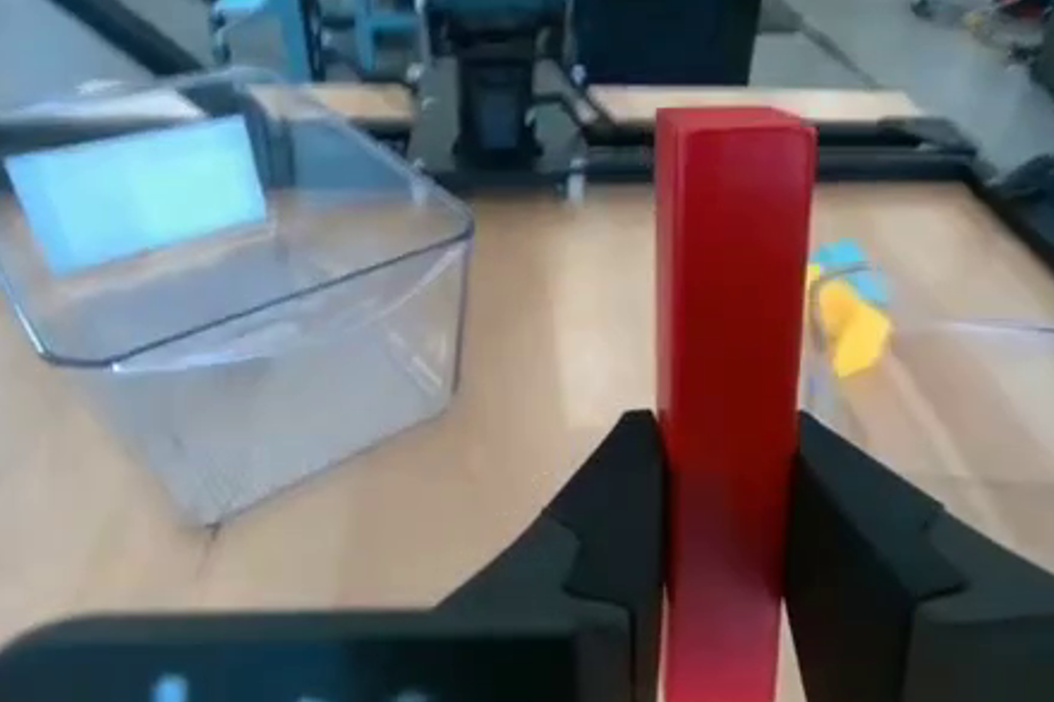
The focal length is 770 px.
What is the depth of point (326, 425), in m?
0.319
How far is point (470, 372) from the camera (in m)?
0.395
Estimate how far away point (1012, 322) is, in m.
0.464
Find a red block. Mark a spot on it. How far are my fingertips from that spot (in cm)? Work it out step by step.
Where the fingertips would meet: at (718, 451), depth ≈ 10.9 cm
Red block: at (734, 152), depth ≈ 7.9 cm
Ahead = object depth - fingertip depth = 7.9 - 10.9 = -3.0 cm
Right of the fingertips ≈ -0.1 cm
Down from the fingertips ≈ -3.6 cm
Straight-line distance = √(ahead² + right² + down²) = √((-3.0)² + (-0.1)² + (-3.6)²) = 4.7 cm
